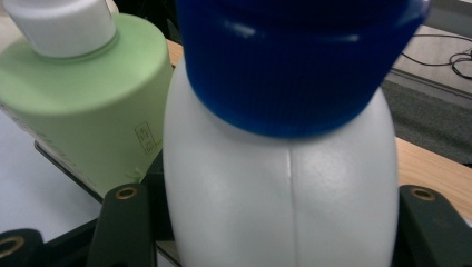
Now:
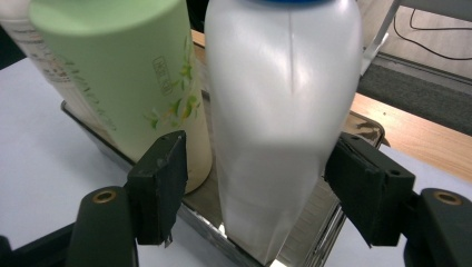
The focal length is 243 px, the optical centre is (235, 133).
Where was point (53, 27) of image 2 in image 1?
[21, 104]
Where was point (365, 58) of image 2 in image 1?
hidden
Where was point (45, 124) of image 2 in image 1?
[16, 152]
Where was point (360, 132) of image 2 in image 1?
hidden
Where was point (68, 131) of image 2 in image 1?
[43, 160]
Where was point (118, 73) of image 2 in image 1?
[96, 144]
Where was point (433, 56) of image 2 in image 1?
[409, 61]
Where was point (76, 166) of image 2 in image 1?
[52, 200]
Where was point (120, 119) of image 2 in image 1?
[100, 179]
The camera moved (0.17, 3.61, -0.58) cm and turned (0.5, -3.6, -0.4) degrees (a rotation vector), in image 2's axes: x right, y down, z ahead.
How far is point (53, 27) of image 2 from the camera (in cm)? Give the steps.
Match in image 1: (21, 104)
Lens distortion: small
With the camera's turn undone = (21, 104) rotated by (-0.5, 3.6, 0.4) degrees = (47, 106)
Shift in y = 106 - 27 = 79 px
Pixels from centre = 106 - 133 = -27 px
Depth = (focal length · move down - pixels from centre · move ahead) / shift = (243 · 3.61 - (-27) · (-0.58)) / 79 = (877.23 - 15.66) / 79 = 861.57 / 79 = 10.9 cm
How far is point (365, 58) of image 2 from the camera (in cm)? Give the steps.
Match in image 1: hidden, so can't triangulate
Depth by eye ≈ 134.0 cm
